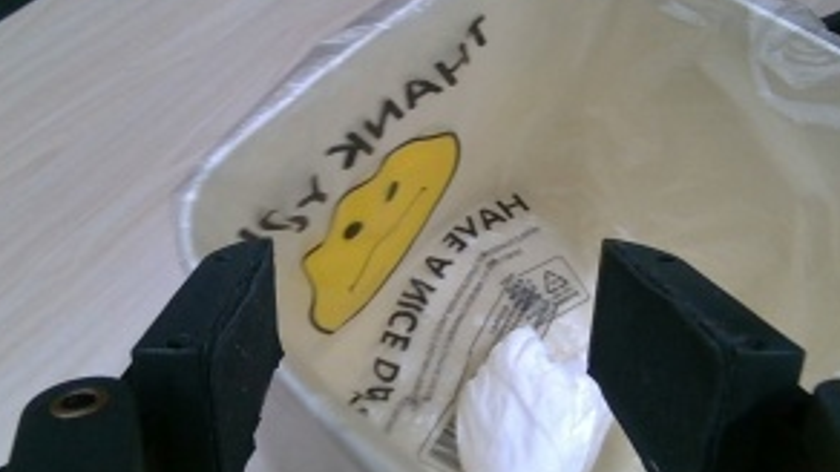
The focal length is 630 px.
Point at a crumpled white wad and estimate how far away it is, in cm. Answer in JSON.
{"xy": [530, 421], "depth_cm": 25.6}
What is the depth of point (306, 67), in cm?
16.3
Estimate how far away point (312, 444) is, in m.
0.13
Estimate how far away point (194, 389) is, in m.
0.07
